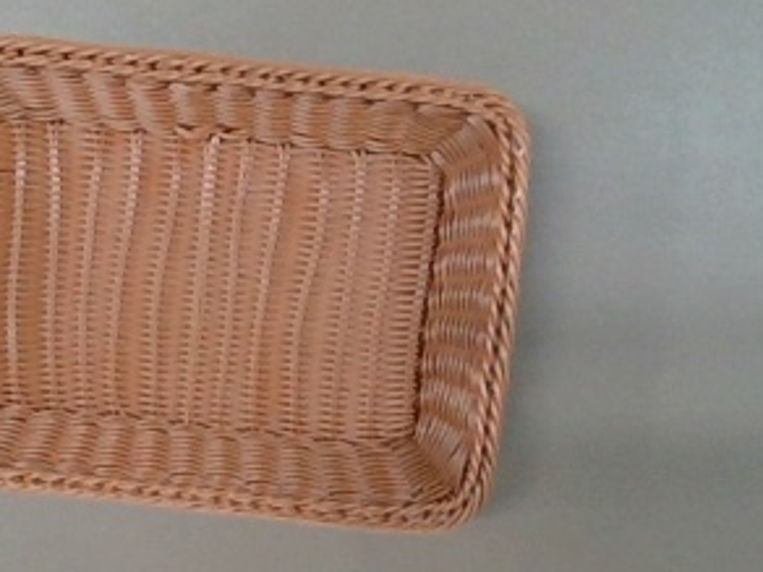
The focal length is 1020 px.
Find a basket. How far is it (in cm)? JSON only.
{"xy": [186, 280], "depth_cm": 60.7}
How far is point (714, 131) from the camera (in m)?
0.59
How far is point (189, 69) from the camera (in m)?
0.54
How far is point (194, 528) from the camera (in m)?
0.62
